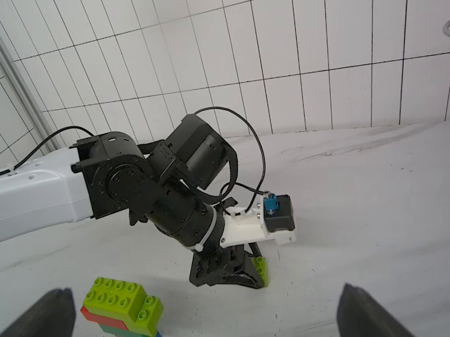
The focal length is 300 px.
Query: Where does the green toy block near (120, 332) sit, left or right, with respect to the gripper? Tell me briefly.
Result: Pretty sure it's left.
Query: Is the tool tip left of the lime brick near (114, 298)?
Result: Nope.
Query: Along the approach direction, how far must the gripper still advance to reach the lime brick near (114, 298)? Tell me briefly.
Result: Roughly 6.2 in.
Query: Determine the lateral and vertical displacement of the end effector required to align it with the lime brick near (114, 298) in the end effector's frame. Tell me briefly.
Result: The gripper should go 4.0 in left and 8.4 in down.
